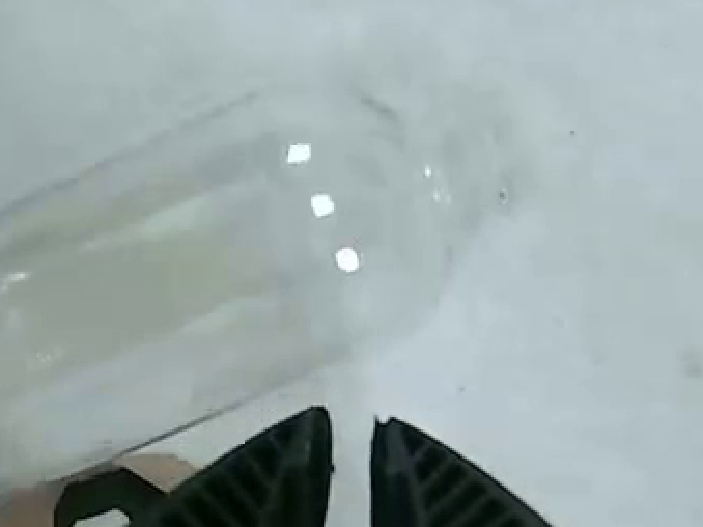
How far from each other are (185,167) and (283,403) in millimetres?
49

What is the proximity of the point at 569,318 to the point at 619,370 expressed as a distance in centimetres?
1.5

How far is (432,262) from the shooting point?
173 mm

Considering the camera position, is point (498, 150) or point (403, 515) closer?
point (403, 515)

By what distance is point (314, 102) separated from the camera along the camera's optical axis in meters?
0.164

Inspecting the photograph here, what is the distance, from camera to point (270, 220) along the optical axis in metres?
0.171

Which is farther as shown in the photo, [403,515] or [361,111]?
[361,111]

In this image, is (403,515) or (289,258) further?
(289,258)

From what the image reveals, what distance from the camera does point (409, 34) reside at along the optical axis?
15.9 centimetres

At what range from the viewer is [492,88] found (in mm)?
162

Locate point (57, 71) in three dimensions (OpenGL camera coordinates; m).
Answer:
(-0.049, 0.032, -0.164)

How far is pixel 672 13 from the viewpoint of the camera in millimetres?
156

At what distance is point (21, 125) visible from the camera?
0.167m

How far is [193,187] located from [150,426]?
0.165 feet

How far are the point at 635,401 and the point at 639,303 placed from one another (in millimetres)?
21

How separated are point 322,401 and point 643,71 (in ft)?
0.277

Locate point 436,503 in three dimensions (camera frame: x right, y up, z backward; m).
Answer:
(0.010, -0.029, -0.112)

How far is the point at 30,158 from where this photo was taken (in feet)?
0.555

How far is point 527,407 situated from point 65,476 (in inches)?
3.77

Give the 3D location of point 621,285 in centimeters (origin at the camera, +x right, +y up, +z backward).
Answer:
(5.0, -0.4, -17.3)

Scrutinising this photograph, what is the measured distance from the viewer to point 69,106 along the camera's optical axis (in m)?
0.166
